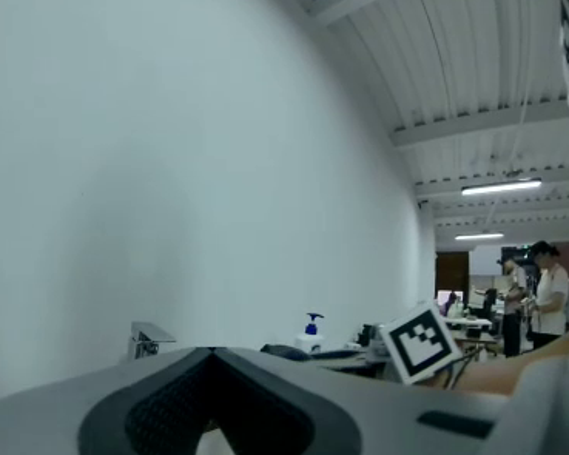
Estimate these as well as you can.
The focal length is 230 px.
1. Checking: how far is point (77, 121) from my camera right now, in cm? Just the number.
28.2
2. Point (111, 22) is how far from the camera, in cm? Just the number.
31.7
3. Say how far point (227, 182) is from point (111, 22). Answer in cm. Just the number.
48.1
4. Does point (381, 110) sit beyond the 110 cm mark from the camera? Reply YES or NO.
YES
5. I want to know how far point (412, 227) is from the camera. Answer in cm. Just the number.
336.4
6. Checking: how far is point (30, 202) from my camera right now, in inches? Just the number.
8.6
